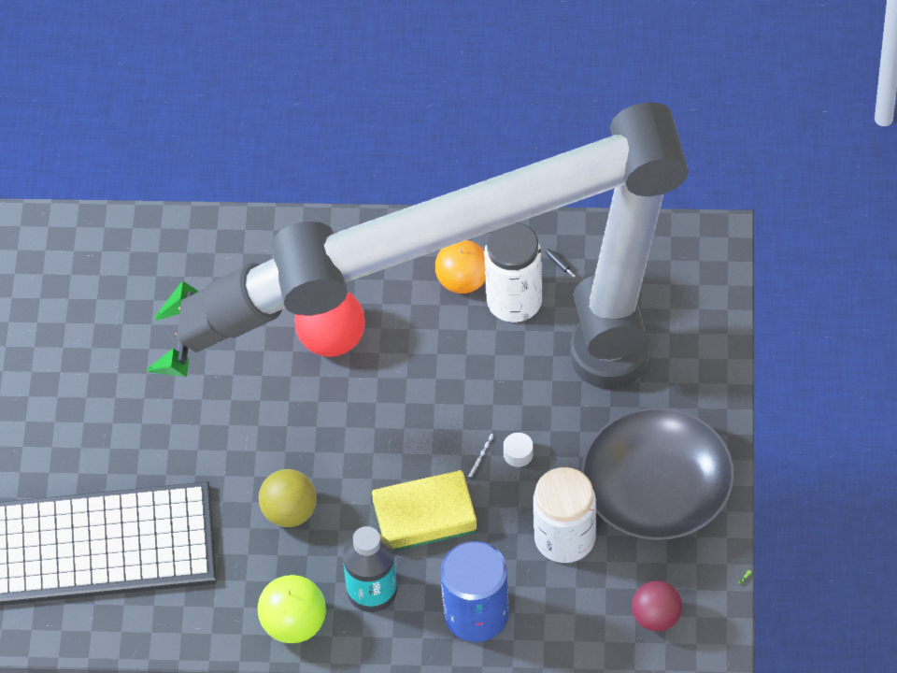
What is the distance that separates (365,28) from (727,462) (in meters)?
1.68

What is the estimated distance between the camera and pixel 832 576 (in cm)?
533.1

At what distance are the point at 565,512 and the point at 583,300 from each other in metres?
0.28

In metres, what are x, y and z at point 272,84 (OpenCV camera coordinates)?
(-0.270, -0.386, 5.812)

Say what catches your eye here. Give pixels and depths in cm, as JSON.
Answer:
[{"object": "bottle", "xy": [369, 570], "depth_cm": 424.2}, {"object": "jar", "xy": [513, 272], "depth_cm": 442.3}]

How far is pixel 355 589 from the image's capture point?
168.55 inches

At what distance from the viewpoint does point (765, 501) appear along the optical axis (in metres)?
5.40

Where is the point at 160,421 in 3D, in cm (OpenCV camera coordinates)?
(-33.9, 9.9, 446.1)

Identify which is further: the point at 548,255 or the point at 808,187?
the point at 808,187

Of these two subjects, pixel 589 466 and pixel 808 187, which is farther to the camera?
pixel 808 187

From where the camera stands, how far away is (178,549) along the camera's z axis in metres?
4.35

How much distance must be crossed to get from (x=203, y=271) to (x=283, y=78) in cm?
128.9

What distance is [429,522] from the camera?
170.98 inches

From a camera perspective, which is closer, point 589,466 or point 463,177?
point 589,466

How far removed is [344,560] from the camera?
13.965ft

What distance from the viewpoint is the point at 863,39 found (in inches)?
229.05

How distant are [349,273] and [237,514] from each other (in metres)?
0.42

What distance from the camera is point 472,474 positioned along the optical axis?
440.4 centimetres
